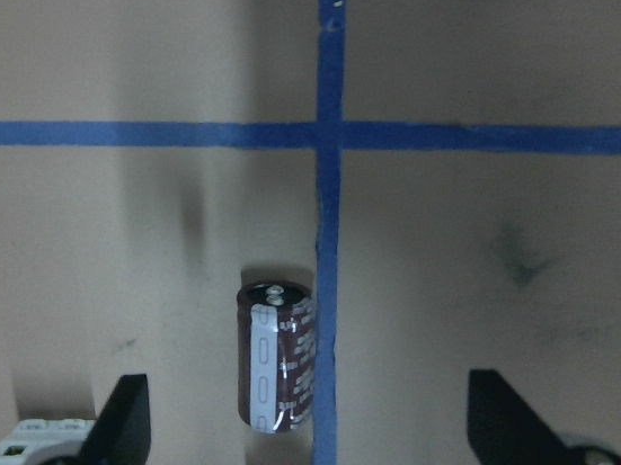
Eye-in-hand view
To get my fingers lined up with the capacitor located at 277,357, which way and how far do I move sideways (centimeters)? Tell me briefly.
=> Just about 0.7 cm left.
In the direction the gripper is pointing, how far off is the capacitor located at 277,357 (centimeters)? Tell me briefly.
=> Approximately 3.5 cm.
